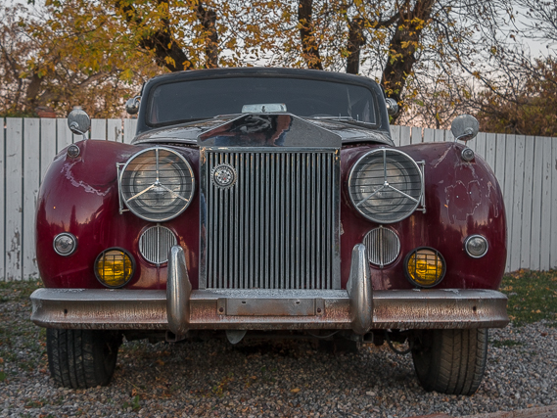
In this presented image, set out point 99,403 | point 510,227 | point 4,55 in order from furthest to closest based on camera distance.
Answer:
point 4,55, point 510,227, point 99,403

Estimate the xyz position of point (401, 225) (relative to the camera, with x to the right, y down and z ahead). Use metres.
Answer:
(0.64, 0.09, 2.91)

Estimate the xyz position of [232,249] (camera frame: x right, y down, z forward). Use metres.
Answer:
(-0.23, 0.20, 2.85)

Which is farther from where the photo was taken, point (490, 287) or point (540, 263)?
point (540, 263)

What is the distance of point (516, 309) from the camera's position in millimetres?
5933

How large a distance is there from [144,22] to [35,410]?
5.69 metres

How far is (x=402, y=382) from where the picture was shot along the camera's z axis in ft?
11.8

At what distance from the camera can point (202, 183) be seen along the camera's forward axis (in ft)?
9.37

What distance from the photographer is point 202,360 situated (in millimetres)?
4048

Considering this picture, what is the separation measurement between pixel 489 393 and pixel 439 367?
1.56 feet

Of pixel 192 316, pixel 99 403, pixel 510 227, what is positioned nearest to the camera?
pixel 192 316

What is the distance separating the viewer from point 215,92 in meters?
4.41

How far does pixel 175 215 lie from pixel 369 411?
59.1 inches

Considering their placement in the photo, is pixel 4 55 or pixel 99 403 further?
pixel 4 55

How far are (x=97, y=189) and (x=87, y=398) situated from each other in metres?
1.22

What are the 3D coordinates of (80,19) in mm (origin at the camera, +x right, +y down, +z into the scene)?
(-2747, -2638, 7804)

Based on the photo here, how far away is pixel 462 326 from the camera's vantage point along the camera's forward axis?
8.76 feet

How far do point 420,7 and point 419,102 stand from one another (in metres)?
1.59

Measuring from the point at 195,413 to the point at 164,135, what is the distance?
180 cm

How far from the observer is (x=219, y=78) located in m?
4.50

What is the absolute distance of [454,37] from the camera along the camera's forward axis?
9385 mm

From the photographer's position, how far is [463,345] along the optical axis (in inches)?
122

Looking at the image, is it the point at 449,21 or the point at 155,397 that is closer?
the point at 155,397
